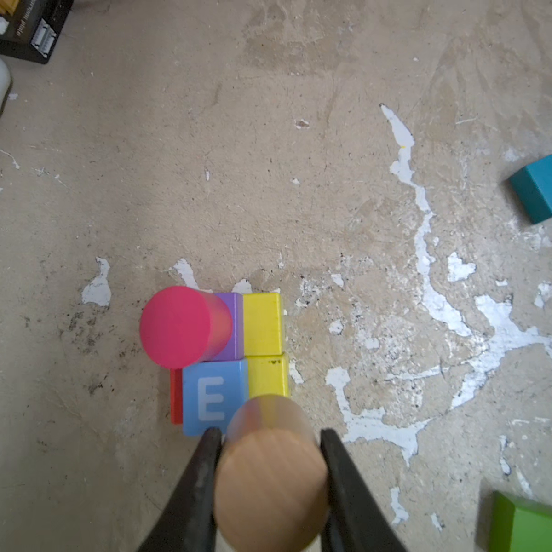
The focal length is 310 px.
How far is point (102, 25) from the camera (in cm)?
23.9
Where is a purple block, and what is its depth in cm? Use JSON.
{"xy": [232, 351], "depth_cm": 14.5}
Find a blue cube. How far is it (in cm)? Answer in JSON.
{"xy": [214, 382], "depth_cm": 14.3}
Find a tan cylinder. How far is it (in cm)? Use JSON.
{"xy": [269, 495], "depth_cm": 7.3}
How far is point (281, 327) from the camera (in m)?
0.159
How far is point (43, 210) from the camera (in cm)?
22.0
